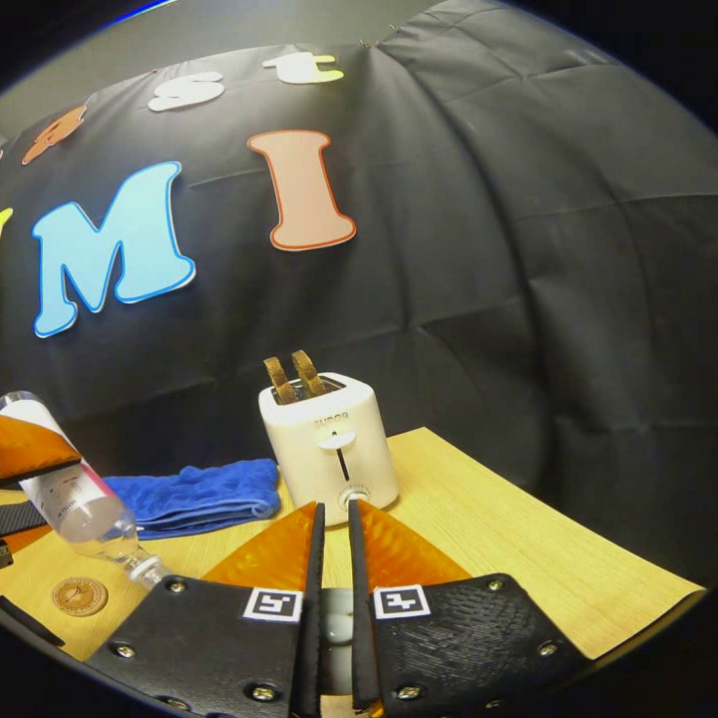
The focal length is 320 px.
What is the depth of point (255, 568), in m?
0.08
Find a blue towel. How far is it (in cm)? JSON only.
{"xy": [204, 500], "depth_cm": 37.1}
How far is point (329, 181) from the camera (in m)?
0.52
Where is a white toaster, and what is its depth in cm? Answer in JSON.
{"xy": [324, 427], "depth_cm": 30.3}
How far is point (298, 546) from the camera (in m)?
0.10
